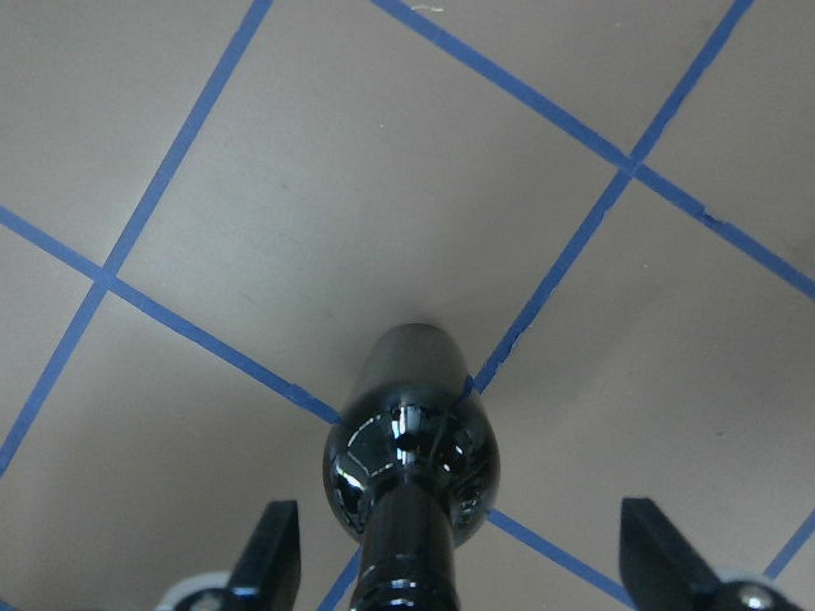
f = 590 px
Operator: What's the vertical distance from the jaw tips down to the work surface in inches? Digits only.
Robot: 8.8
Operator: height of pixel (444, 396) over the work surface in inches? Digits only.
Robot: 6.2
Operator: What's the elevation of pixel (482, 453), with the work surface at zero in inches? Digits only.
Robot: 6.4
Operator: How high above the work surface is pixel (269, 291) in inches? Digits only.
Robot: 0.0
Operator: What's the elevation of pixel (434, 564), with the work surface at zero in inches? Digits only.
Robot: 9.1
